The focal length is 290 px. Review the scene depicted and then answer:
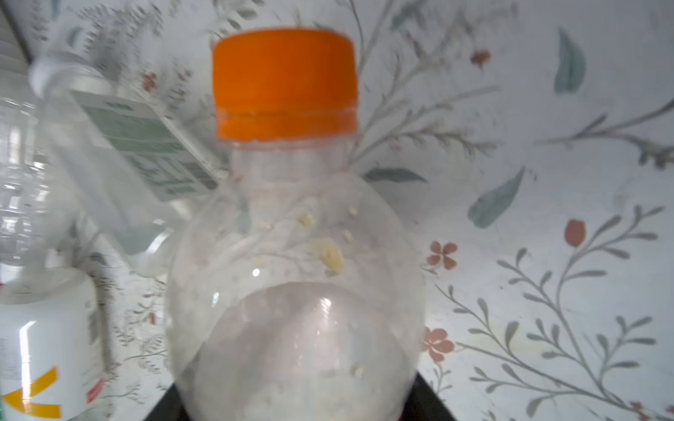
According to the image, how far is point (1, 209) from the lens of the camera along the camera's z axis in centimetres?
18.6

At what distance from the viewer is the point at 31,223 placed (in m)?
0.20

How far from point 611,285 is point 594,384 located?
0.142 feet

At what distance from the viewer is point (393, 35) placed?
0.15m

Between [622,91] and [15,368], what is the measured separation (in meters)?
0.38

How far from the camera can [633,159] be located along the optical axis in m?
0.13

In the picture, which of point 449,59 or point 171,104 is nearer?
point 449,59

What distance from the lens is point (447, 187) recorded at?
149mm

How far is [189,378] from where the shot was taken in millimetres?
63

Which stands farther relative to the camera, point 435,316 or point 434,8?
point 435,316

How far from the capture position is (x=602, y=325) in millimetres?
141

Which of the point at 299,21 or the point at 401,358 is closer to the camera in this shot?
the point at 401,358

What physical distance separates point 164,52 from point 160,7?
0.095 ft

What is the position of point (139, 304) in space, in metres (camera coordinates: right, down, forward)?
(-0.169, 0.075, 0.229)

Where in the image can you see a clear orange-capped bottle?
(297, 283)

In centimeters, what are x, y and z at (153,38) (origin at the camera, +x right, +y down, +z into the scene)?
(-13.4, -11.8, 18.8)

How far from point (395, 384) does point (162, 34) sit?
238mm

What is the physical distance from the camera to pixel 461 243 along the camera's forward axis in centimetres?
15.1
